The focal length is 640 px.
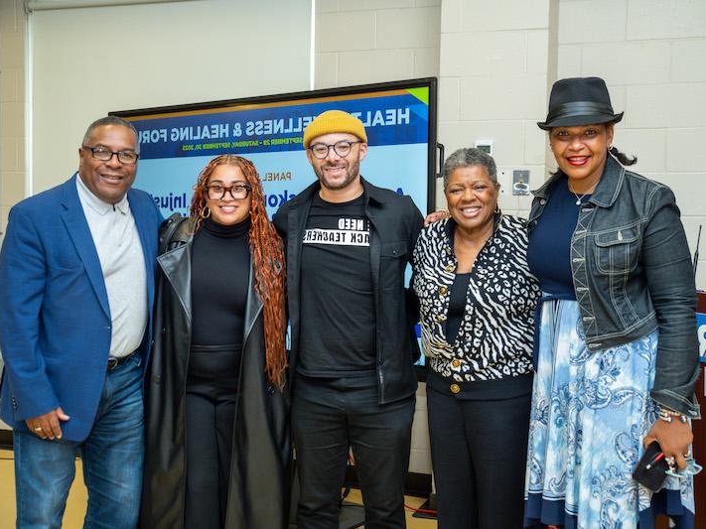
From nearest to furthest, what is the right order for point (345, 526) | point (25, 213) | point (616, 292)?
point (616, 292) < point (25, 213) < point (345, 526)

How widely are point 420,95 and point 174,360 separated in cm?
176

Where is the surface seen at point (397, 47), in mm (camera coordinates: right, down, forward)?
(255, -1239, 3657)

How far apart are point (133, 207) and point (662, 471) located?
6.17ft

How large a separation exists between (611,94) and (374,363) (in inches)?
81.0

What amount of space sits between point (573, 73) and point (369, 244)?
182cm

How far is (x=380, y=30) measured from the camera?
3689 mm

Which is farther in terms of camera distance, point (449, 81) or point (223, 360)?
point (449, 81)

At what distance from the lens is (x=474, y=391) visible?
1.97m

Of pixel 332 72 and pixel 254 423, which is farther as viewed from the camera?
pixel 332 72

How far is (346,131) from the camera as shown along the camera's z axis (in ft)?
7.37

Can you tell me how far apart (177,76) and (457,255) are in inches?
110

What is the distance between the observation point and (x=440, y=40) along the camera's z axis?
11.4ft

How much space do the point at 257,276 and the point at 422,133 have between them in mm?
1342

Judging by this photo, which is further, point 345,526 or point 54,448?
point 345,526

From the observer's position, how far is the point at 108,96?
14.2ft

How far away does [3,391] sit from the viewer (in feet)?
7.08

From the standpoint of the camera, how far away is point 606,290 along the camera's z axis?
5.58ft

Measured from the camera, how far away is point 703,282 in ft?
10.6

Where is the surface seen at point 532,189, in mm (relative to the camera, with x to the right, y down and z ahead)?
(887, -373, 3150)

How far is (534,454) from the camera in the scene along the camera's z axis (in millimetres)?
1857

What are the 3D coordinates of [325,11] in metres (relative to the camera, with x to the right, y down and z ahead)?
(-0.16, -1.49, 3.79)

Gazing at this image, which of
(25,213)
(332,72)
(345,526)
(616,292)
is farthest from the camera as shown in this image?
(332,72)
